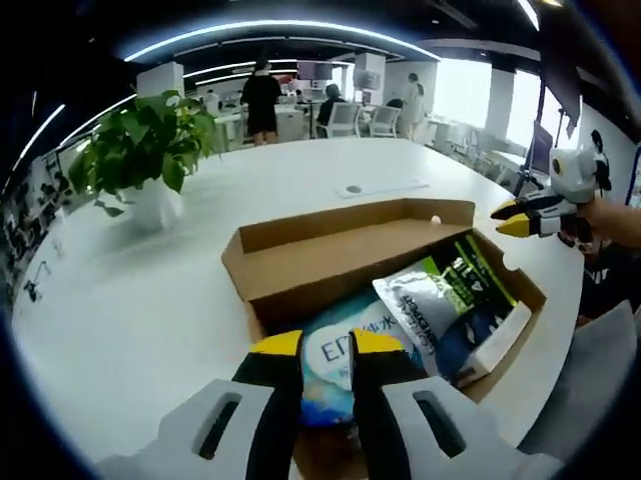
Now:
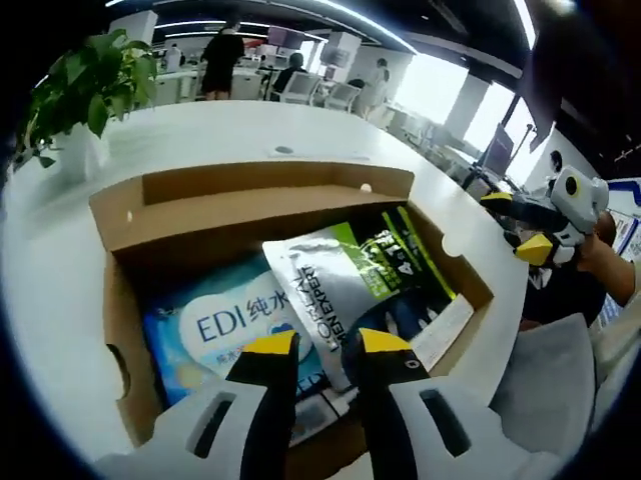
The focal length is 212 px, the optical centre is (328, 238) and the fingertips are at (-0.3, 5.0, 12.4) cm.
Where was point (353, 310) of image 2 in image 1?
[442, 323]
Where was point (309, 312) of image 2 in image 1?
[412, 328]
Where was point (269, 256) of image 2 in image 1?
[379, 291]
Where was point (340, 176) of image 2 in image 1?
[412, 211]
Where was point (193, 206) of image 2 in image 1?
[298, 253]
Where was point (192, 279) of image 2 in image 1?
[313, 313]
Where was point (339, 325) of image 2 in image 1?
[432, 335]
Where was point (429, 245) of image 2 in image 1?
[493, 264]
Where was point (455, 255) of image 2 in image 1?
[513, 269]
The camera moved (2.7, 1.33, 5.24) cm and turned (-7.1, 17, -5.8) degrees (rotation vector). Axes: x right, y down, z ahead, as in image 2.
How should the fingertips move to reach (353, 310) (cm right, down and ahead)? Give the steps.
Match in image 1: (442, 323)
Lens distortion: too large to triangulate
Depth by eye ~ 14.7 cm
Right of the camera ~ 1.8 cm
Down from the camera ~ 5.2 cm
From the fingertips = (right, down, depth) - fingertips = (1.8, 5.2, 14.7) - (-0.3, 5.0, 12.4) = (2.1, 0.2, 2.3) cm
Between the fingers? no
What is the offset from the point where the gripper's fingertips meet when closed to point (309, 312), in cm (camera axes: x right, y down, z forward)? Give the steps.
Match in image 1: (412, 328)
Lens distortion: too large to triangulate
Depth by eye ~ 13.6 cm
Right of the camera ~ -1.2 cm
Down from the camera ~ 5.0 cm
From the fingertips = (right, down, depth) - fingertips = (-1.2, 5.0, 13.6) - (-0.3, 5.0, 12.4) = (-0.9, 0.0, 1.2) cm
Between the fingers? maybe
